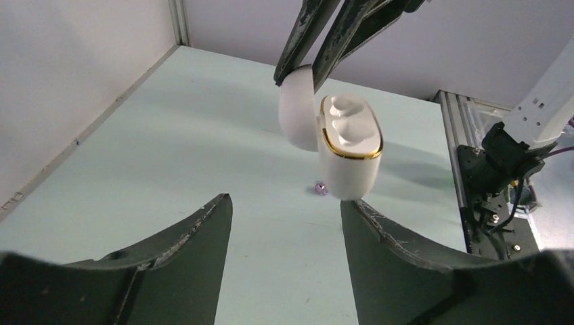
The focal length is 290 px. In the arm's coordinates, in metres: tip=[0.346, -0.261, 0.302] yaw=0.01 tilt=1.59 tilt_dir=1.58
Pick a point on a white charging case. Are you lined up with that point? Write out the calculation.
White charging case: pixel (340, 133)
Going straight down, the gripper lands at: (285, 200)
Error right in the image ≈ 0.018 m
Error up in the image ≈ 0.001 m
Image right, in the arm's axes = (cos(yaw), sin(yaw)) = (cos(0.01), sin(0.01)) = (1.000, 0.010)
Image up, in the arm's axes = (-sin(yaw), cos(yaw)) = (-0.010, 1.000)
Move = error right × image right + error up × image up = 0.018 × (1.000, 0.010) + 0.001 × (-0.010, 1.000) = (0.018, 0.001) m
Target = tip + move = (0.346, -0.261) + (0.018, 0.001) = (0.364, -0.260) m
Length of the move = √(0.018² + 0.001²) = 0.018 m
Lined up (within 0.02 m)? 0.018 < 0.02, so yes
